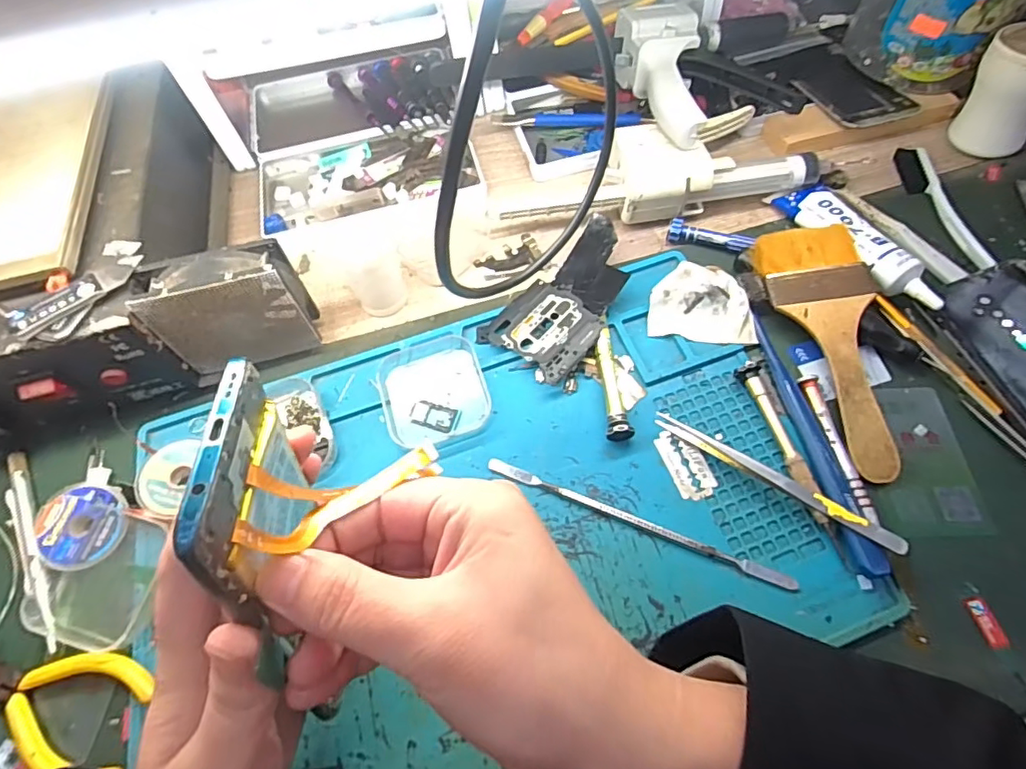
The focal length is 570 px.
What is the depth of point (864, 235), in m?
0.379
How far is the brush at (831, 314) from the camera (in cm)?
35.1
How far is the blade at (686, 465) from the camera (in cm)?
32.9
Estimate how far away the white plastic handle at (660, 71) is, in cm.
44.6
